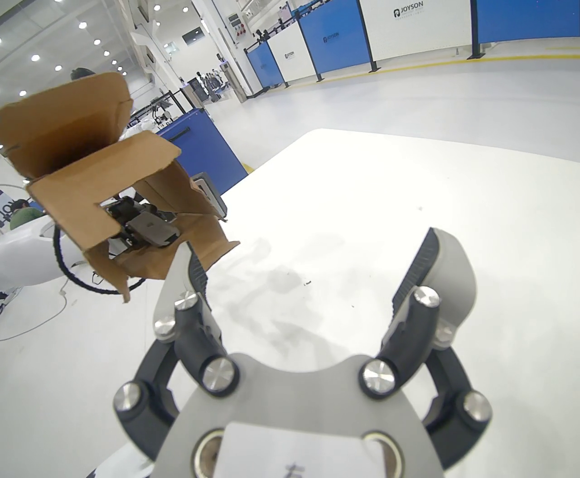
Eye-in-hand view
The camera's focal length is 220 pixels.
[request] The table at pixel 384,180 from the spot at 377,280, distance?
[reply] Approx. 215 mm.
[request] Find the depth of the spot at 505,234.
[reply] Approx. 258 mm.
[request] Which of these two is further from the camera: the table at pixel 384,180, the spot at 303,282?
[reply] The table at pixel 384,180.
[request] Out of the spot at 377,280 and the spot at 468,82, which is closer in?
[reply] The spot at 377,280.
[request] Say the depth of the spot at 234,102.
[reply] Approx. 5630 mm.
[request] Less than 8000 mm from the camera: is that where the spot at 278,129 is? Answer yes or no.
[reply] Yes.
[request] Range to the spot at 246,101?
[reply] Approx. 5662 mm.
